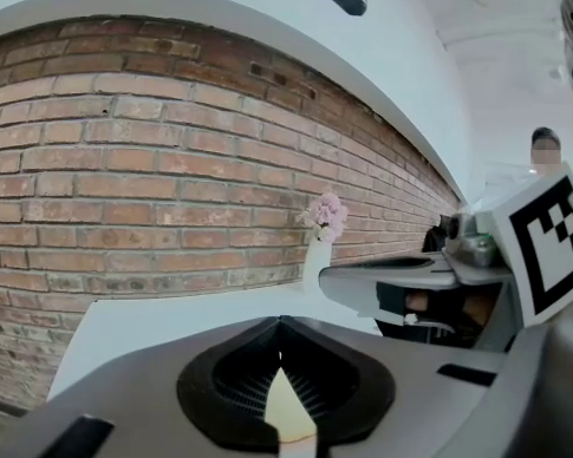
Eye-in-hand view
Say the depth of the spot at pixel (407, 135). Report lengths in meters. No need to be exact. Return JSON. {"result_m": 0.72}
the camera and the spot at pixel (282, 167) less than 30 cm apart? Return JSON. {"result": false}
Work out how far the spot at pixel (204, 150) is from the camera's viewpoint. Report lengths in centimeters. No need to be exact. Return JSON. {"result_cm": 38}
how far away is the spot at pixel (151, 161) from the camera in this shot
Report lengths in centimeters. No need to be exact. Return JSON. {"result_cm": 32}
